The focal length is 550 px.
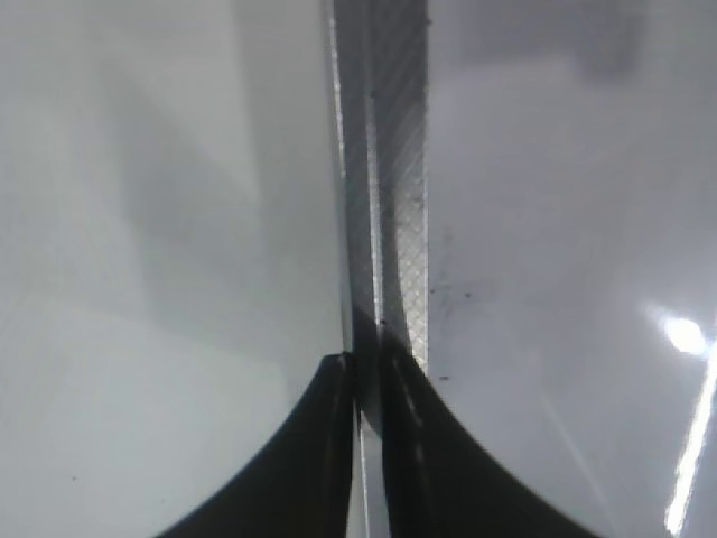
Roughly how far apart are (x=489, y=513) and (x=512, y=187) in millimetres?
71

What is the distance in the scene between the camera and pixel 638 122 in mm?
116

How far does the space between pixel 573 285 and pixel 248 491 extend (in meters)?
0.092

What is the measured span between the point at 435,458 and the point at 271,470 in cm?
2.3

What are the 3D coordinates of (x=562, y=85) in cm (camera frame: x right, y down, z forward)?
(4.1, -3.3, 11.1)

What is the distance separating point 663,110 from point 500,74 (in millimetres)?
37

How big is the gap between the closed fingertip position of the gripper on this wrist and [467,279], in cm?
3.5

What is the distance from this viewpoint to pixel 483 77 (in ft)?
0.354

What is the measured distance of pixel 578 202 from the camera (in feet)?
0.400

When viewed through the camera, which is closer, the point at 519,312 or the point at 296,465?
the point at 296,465

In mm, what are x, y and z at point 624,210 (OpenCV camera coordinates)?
(60, -9, 124)

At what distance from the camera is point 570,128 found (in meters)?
0.115

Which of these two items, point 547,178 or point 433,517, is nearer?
point 433,517

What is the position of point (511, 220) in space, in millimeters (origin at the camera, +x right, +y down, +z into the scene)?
(34, -7, 121)

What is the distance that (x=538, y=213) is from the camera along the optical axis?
0.122m

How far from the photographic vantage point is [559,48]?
108 millimetres

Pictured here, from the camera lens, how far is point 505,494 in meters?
0.069

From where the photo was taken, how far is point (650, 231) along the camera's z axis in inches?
5.01

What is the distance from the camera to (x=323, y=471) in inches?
2.96

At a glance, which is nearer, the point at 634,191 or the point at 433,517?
the point at 433,517

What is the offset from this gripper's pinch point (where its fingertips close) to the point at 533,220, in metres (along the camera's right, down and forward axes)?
(0.036, -0.038, 0.002)

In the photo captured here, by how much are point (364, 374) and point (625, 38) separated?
8.6cm

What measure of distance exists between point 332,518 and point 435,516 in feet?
0.039
